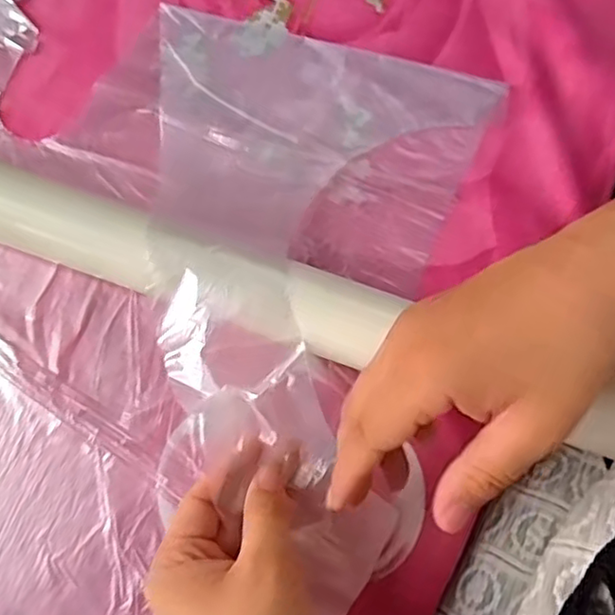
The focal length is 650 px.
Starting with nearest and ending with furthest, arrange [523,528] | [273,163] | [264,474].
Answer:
[264,474] → [523,528] → [273,163]

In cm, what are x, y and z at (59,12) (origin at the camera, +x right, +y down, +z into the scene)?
(-14.0, -16.5, 37.4)

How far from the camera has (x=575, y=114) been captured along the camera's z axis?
361mm

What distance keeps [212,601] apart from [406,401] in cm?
10.7

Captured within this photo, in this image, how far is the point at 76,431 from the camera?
0.319 m

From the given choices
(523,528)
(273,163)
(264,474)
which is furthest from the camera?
(273,163)

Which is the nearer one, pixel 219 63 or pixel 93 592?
pixel 93 592

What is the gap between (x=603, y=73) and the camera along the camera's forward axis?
0.366m

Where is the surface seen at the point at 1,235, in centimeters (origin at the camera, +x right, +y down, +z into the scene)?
(-15.1, -3.5, 32.0)

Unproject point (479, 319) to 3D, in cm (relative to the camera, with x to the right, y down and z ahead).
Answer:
(5.8, 0.5, 22.2)

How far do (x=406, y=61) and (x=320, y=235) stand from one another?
109 mm

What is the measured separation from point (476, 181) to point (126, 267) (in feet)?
0.611

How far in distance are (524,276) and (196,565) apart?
0.553 feet

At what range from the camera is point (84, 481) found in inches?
12.38

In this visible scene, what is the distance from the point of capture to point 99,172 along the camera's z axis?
1.151 ft

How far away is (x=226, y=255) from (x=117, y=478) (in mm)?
122

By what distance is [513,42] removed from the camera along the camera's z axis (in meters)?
0.367

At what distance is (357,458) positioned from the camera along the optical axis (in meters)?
0.241

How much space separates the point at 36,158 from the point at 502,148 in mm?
250

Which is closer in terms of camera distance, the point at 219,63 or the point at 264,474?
the point at 264,474

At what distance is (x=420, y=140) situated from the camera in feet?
1.162

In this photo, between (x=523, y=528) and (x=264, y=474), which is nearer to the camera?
(x=264, y=474)

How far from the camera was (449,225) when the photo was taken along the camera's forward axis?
34.4cm
